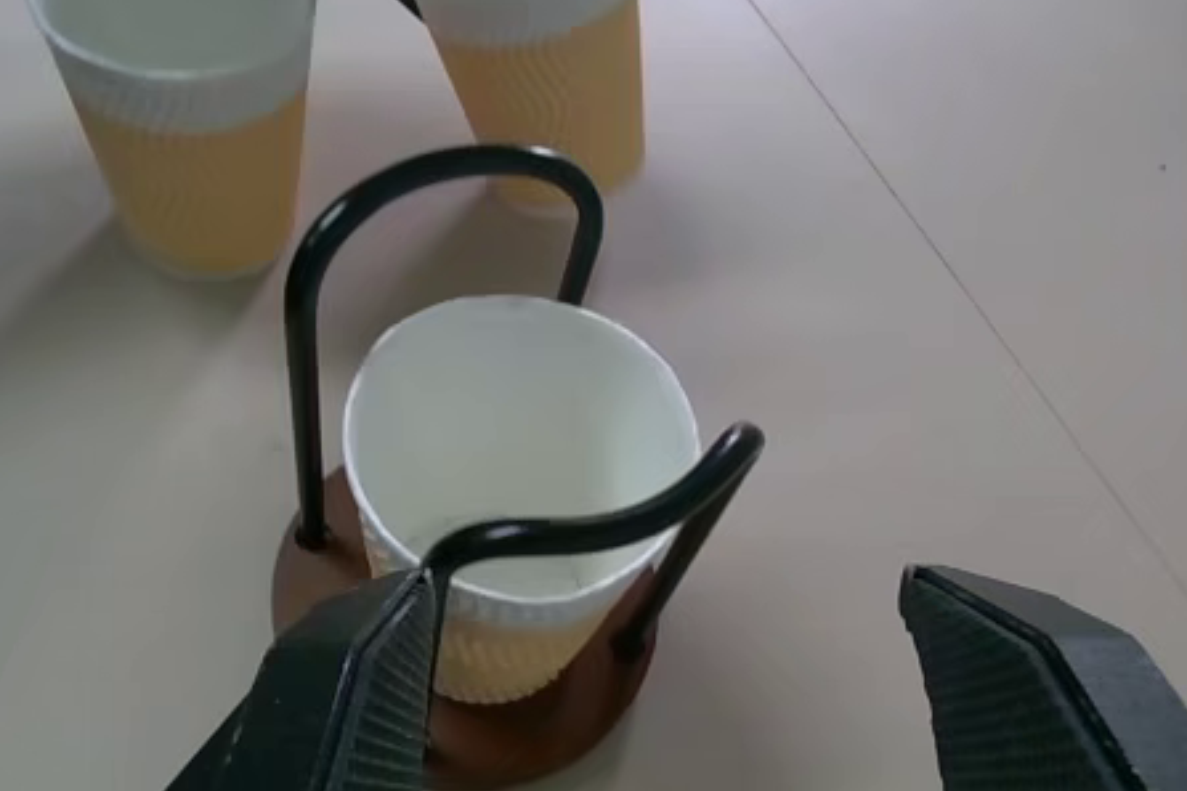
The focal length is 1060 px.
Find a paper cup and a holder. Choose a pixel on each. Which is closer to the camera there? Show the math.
Paper cup: pixel (173, 9), depth ≈ 31.0 cm
Holder: pixel (484, 747), depth ≈ 27.0 cm
Comparison: 27.0 < 31.0
Closer to the camera: holder
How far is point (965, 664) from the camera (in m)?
0.090
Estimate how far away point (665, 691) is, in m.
0.294
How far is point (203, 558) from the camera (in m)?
0.291
